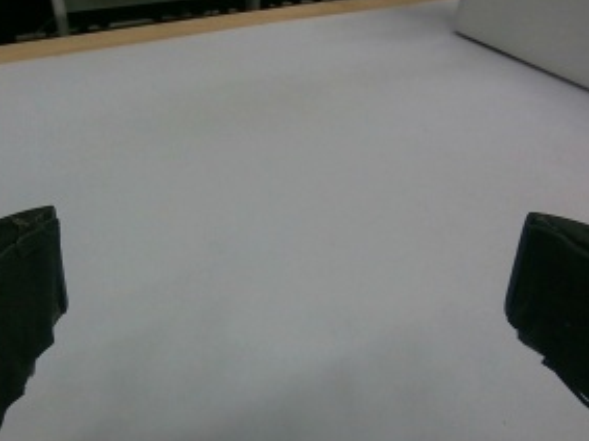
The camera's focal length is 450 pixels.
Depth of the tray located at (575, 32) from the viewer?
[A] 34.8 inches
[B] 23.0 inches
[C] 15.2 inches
C
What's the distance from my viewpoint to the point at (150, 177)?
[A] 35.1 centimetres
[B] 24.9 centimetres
B
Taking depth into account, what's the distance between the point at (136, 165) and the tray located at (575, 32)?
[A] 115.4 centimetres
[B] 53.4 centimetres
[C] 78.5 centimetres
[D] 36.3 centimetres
D
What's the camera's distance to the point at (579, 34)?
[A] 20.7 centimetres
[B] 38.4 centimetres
B
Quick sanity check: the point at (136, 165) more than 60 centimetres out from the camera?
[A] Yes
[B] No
B
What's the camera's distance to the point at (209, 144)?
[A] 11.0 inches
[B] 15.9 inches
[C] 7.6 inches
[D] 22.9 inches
A
